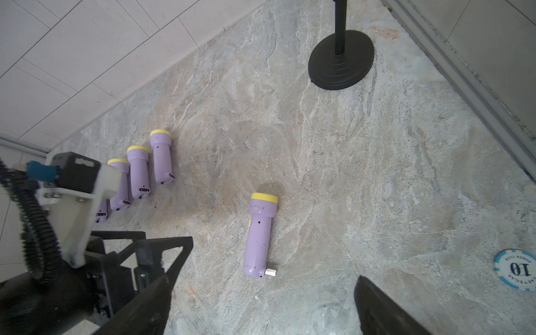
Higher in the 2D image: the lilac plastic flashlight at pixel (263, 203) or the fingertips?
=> the lilac plastic flashlight at pixel (263, 203)
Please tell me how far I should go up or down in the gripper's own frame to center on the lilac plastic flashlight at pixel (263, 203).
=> 8.2 cm down
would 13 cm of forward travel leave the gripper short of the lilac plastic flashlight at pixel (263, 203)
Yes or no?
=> yes
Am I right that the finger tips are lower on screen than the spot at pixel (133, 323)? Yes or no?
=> no
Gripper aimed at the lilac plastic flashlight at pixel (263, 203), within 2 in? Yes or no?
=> no
